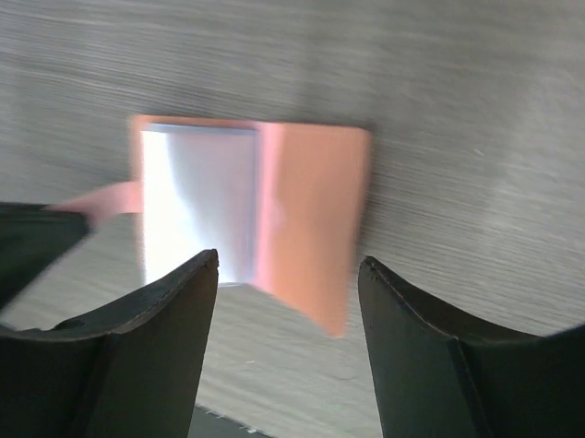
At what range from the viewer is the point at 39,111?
0.838 ft

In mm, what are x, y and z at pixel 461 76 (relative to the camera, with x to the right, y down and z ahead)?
(84, -71, 178)

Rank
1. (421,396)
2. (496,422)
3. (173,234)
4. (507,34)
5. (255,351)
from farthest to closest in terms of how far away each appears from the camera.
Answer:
(255,351) > (173,234) > (507,34) > (421,396) > (496,422)

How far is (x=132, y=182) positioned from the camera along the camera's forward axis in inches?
9.70

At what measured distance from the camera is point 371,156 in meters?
0.20

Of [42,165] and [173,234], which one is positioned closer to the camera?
[173,234]

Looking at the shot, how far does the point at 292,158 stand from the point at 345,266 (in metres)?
0.07

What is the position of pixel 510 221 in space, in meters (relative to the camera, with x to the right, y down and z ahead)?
(0.114, 0.001, 0.188)

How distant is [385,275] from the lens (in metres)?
0.12

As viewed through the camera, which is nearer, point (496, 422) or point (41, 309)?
point (496, 422)

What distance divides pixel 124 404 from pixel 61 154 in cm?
24.7

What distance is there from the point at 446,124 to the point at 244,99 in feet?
0.37

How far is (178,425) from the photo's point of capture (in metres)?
0.10

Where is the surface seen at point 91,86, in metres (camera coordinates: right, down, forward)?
(-0.134, -0.089, 0.239)

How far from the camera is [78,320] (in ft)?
0.26

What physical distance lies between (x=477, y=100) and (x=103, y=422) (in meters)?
0.20

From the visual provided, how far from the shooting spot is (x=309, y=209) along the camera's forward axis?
21.2cm

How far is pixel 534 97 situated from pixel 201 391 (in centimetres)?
28.8

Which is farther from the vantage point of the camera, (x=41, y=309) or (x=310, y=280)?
(x=41, y=309)

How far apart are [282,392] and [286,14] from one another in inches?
9.53

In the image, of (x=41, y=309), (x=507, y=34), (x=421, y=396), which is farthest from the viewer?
(x=41, y=309)

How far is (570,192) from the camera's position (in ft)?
0.58

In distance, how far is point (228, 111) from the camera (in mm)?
217
